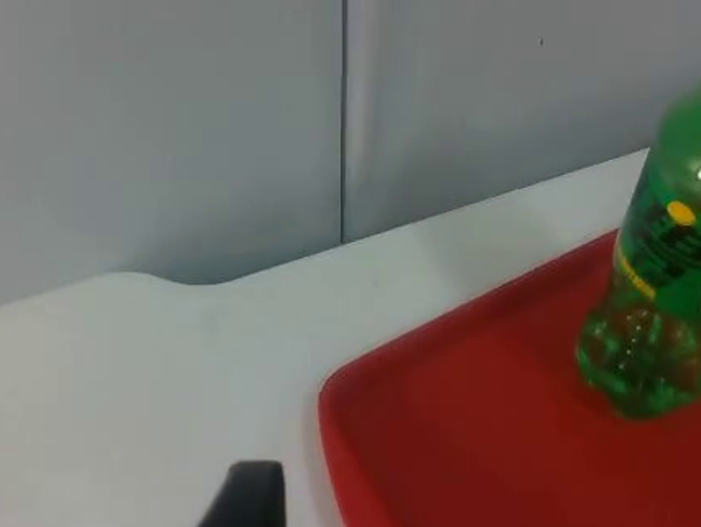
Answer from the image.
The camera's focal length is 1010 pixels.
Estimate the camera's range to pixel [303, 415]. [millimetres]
approximately 484 millimetres
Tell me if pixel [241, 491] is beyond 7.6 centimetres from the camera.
yes
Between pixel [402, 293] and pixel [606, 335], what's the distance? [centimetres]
approximately 11.1 centimetres
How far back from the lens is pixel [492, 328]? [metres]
approximately 0.509 metres
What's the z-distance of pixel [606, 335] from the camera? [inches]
approximately 18.1 inches
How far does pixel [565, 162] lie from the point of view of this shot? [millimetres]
approximately 625 millimetres
